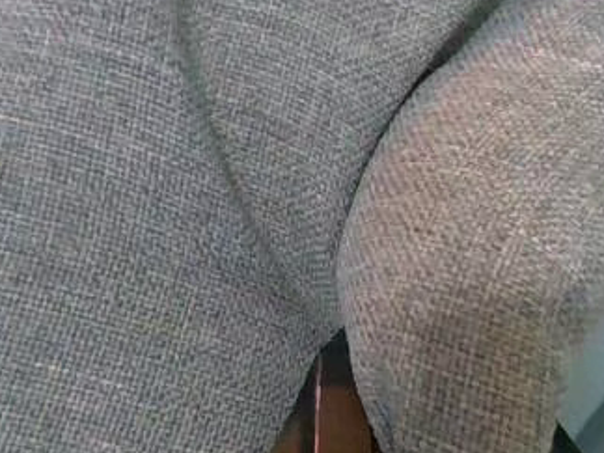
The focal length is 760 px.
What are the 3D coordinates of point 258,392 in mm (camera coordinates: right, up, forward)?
(-6, -22, 102)

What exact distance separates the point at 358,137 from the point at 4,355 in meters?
0.05

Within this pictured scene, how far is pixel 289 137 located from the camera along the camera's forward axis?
9.6cm

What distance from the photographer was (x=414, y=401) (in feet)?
0.22

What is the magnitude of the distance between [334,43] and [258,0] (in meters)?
0.01

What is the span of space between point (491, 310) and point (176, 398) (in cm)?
4.7

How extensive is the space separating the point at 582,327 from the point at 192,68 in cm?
5.6

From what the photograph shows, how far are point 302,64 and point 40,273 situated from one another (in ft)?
0.13

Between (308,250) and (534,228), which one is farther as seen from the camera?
(308,250)

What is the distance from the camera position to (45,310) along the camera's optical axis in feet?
0.30

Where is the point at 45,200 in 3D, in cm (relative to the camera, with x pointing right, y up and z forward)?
(-3.0, 0.3, 9.1)

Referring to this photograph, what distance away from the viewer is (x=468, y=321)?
0.223 ft

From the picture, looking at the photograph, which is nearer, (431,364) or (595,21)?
(431,364)

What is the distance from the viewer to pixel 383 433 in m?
0.07

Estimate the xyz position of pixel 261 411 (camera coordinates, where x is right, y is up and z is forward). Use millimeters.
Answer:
(-5, -25, 102)

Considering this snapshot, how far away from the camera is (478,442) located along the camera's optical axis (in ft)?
0.21

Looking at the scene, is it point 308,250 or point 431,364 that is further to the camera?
point 308,250

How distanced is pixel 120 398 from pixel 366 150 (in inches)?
1.72

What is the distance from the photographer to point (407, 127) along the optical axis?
0.281ft

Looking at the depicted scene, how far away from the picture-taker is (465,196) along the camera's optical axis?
0.248 feet

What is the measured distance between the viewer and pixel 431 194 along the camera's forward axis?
7.7cm
